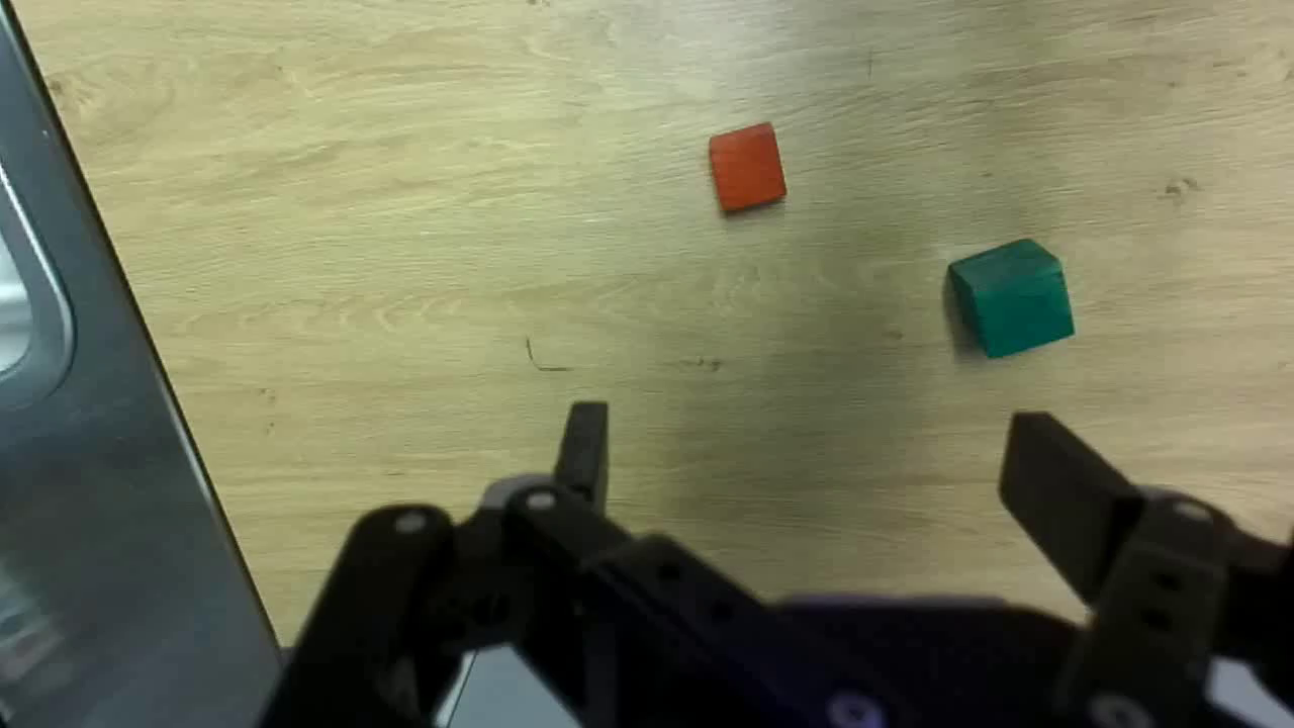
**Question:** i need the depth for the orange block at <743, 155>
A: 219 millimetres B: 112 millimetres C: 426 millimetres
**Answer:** C

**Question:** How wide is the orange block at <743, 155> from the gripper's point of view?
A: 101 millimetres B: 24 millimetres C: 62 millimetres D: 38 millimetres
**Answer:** D

